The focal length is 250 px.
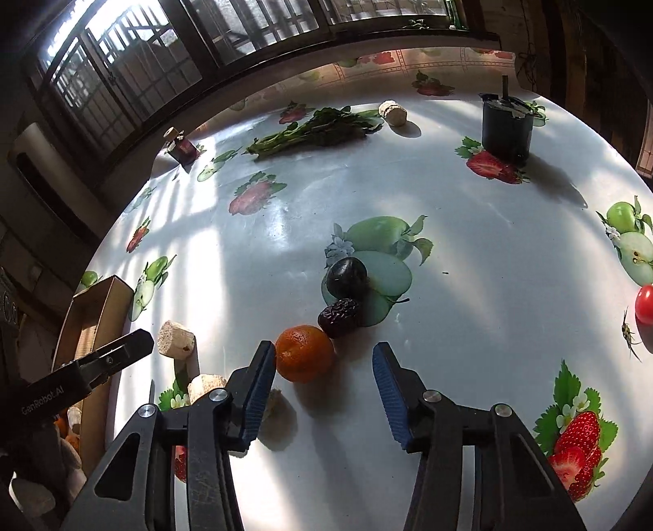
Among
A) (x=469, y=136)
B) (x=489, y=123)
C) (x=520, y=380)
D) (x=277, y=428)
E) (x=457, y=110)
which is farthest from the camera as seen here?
(x=457, y=110)

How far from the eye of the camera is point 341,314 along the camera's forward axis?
13.8 centimetres

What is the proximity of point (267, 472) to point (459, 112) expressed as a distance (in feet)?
1.45

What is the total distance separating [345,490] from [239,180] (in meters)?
0.34

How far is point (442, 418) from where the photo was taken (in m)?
0.06

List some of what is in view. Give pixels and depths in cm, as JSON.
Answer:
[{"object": "orange", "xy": [304, 360], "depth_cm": 12.1}]

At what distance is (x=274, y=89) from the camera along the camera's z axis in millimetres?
403

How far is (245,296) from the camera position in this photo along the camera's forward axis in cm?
18.9

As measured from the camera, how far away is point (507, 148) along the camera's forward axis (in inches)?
6.71

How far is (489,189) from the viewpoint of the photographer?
170mm

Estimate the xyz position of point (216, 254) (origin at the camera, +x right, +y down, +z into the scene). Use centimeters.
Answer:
(-10.4, -2.8, 23.1)

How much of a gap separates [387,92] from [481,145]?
0.24 meters

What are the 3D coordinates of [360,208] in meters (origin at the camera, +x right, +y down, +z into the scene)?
(0.032, -0.061, 0.201)

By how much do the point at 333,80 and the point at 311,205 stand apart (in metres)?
0.35

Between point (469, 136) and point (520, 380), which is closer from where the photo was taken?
point (520, 380)

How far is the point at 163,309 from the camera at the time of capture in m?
0.22

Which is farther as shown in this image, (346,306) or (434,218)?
(434,218)

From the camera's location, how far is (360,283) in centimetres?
14.8
